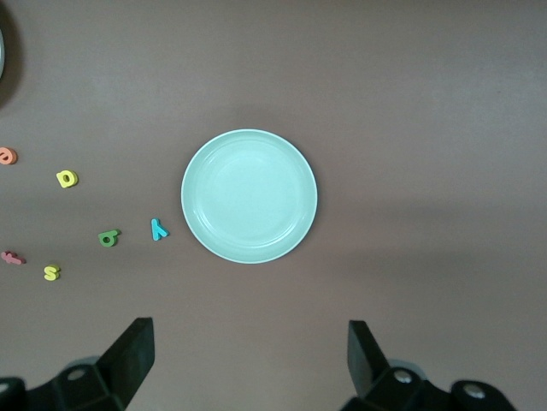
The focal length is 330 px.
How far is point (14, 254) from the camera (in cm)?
53.8
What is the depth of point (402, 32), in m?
0.453
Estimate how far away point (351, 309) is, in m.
0.541
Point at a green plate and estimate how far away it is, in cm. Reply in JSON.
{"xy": [249, 190], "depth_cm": 50.0}
